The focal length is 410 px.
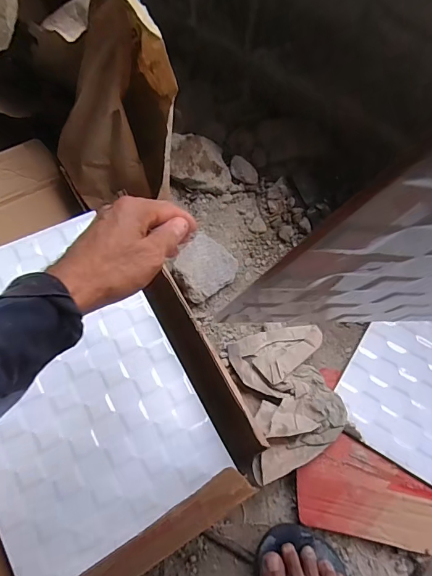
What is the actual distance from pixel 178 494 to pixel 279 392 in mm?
187

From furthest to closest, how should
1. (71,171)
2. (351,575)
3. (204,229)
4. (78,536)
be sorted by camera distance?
(204,229), (71,171), (351,575), (78,536)

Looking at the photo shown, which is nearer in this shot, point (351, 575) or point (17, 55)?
point (351, 575)

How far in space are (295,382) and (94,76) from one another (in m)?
0.476

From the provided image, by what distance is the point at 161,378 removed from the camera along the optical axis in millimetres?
508

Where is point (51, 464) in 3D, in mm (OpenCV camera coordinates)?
(-182, 195, 456)

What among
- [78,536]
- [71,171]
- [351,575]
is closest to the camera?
[78,536]

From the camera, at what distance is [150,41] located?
0.463 meters

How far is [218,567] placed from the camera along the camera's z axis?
1.697 feet

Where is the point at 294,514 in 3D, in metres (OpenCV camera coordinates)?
(0.102, 0.295, 0.535)

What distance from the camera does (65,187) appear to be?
0.627 metres

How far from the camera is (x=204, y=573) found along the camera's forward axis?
0.514 m

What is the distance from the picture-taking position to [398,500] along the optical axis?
53.4cm

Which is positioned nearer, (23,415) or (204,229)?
(23,415)

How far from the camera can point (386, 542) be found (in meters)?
0.522

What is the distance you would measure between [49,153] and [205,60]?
31.9 cm

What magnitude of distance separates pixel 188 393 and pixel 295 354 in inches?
6.59

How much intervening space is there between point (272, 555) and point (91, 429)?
0.870 ft

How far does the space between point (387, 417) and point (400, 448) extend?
4.1 centimetres

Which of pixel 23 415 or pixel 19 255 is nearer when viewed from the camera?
pixel 23 415

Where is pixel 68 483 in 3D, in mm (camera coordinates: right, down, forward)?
(-163, 216, 454)

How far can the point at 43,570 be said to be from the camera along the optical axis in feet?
1.395

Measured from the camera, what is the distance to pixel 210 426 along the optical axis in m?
0.502
